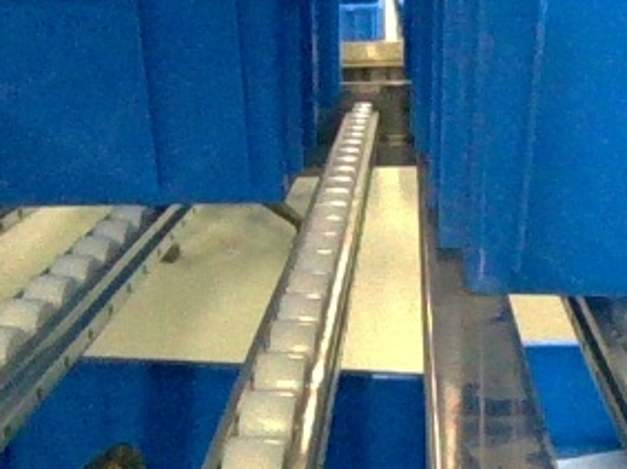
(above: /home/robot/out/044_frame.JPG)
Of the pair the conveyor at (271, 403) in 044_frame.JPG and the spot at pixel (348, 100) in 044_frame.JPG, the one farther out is the spot at pixel (348, 100) in 044_frame.JPG.
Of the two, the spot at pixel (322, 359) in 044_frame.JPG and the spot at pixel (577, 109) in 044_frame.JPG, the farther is the spot at pixel (322, 359) in 044_frame.JPG.
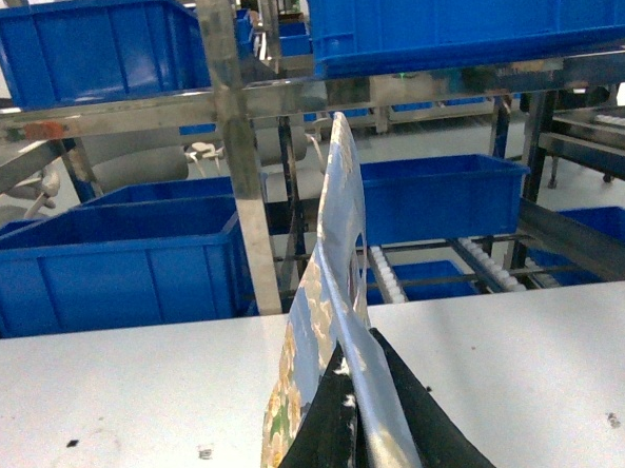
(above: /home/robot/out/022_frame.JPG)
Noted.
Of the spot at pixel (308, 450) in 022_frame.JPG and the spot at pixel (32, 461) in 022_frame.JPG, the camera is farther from the spot at pixel (32, 461) in 022_frame.JPG.
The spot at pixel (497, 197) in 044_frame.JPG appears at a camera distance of 15.1 inches.
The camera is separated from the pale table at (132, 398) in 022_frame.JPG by 21.9 inches.
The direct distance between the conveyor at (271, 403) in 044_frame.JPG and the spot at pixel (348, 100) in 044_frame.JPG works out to 26.6 inches.
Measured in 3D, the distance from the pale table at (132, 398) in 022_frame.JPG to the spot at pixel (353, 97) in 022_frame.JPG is 19.0 inches.
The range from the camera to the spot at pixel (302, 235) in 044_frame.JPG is 24.5 inches.
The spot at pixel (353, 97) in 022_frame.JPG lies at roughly 20.6 inches from the camera.
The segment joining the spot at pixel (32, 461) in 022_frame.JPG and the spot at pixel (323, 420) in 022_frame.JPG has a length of 22.6 inches.
